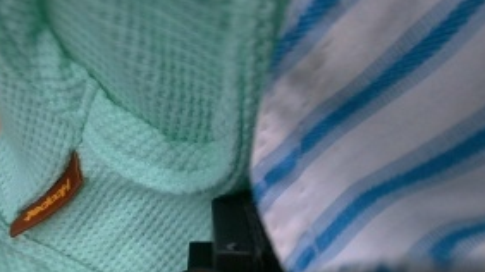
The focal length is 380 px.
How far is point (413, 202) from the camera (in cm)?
6.4
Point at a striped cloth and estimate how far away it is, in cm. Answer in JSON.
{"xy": [408, 167], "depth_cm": 6.3}
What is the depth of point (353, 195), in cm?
6.6
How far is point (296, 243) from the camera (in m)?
0.069
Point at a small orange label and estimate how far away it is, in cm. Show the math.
Pixel: (55, 197)
Edges: (23, 232), (80, 167)
Apparent size = sqrt((80 - 23)^2 + (232 - 167)^2) = 86 px
Actual size: about 2.9 cm
Distance = focal length * actual size / apparent size = 380 * 2.9 / 86 = 12.8 cm
